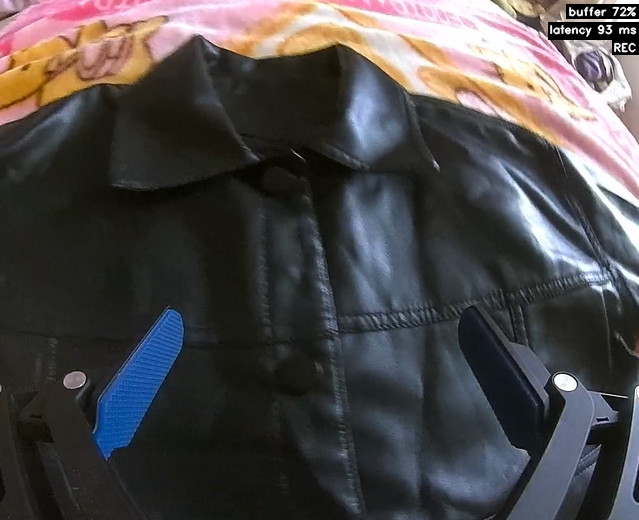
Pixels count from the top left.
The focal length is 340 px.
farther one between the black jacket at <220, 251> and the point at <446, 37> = point at <446, 37>
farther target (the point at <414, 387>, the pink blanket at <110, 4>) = pink blanket at <110, 4>
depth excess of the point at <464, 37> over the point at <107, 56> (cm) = 15.7
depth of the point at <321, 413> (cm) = 12.9
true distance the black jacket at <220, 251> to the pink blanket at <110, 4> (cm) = 39.4
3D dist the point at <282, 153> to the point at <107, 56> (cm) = 21.8
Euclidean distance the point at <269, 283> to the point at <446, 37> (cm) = 41.6
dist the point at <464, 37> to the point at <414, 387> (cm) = 47.0
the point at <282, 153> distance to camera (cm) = 17.2
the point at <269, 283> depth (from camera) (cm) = 15.1
